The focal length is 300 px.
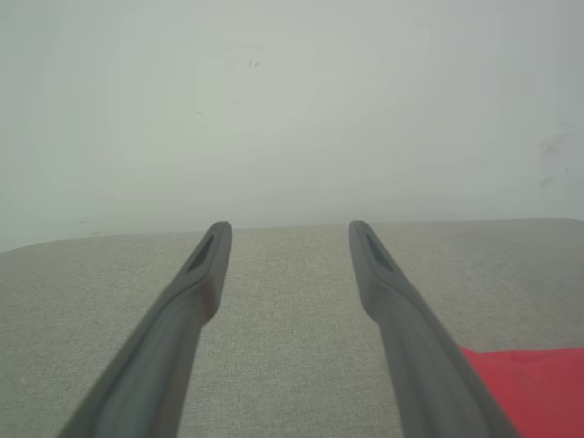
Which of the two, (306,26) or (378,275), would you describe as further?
(306,26)

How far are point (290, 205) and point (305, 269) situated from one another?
1.026ft

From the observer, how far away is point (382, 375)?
9.62 inches

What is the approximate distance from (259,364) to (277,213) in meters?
0.446

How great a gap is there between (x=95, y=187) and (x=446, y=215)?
80.5cm

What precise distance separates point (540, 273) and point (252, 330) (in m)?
0.374

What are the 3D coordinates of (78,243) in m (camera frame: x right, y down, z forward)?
(-0.327, 0.038, 0.458)

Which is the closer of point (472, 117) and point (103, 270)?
point (103, 270)

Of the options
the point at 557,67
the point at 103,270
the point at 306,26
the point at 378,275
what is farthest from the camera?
the point at 557,67

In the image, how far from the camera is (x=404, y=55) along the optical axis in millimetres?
566

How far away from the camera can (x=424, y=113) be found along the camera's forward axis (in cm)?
62.1

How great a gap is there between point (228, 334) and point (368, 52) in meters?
0.550

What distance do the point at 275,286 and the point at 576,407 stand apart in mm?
283

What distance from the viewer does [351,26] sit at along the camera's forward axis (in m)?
0.536

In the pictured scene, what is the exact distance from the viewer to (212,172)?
0.625 m

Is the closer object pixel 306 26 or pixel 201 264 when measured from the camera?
pixel 201 264

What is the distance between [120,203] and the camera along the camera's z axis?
637 mm

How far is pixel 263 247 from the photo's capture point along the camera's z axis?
0.435 m

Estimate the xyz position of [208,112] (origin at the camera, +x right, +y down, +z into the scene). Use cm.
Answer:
(-16.1, -20.7, 57.4)

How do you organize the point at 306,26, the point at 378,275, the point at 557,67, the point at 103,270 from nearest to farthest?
1. the point at 378,275
2. the point at 103,270
3. the point at 306,26
4. the point at 557,67

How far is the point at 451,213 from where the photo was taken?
73.8 cm

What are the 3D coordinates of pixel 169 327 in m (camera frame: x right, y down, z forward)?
(-0.028, 0.025, 0.070)

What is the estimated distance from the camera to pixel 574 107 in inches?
25.67
